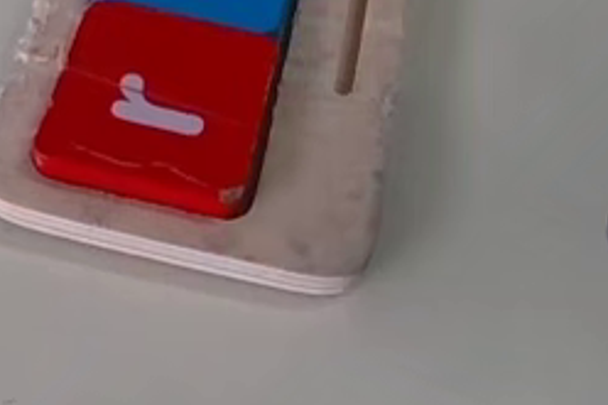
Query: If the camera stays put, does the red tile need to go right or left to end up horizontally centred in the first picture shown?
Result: Right
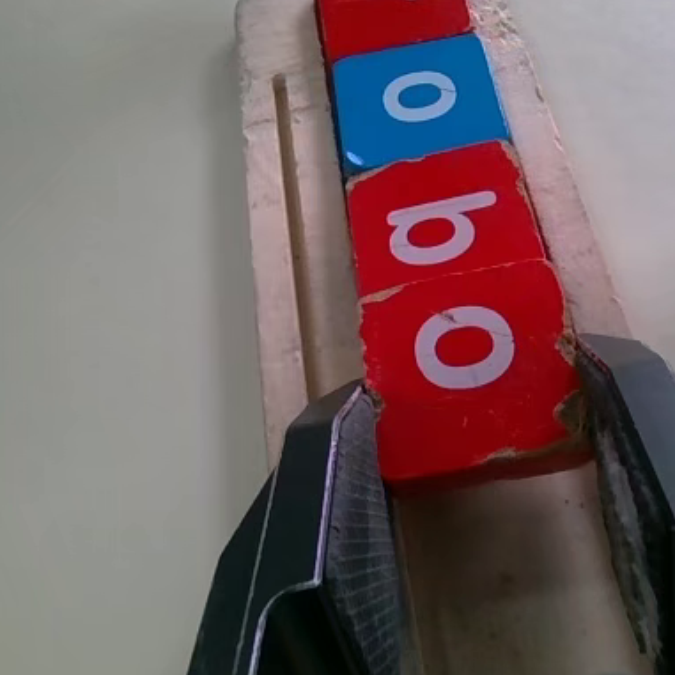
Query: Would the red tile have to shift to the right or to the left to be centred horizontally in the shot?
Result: Left
